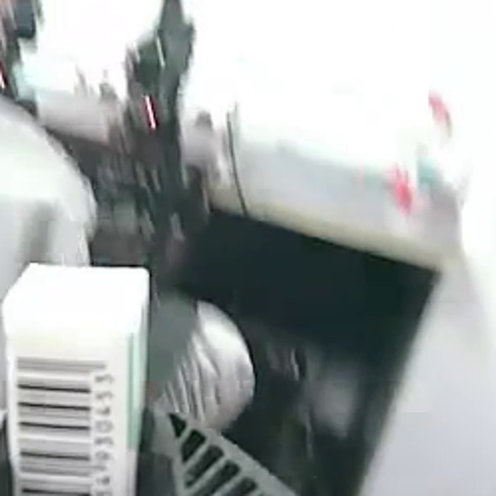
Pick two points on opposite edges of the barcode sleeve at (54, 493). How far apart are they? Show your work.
Physical size ≈ 1.7 cm
Edges: (12, 492), (134, 495)
Size in the image = √((134 - 12)² + (495 - 492)²) = 122 px
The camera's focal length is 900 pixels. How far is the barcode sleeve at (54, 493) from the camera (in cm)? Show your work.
Depth = focal length × physical size / size in the image = 900 × 1.7 / 122 = 12.5 cm
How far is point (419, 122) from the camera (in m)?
1.48
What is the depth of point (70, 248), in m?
0.54
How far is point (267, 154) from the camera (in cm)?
147.5
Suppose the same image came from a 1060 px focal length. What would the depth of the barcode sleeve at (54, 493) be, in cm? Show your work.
Depth = focal length × physical size / size in the image = 1060 × 1.7 / 122 = 14.8 cm
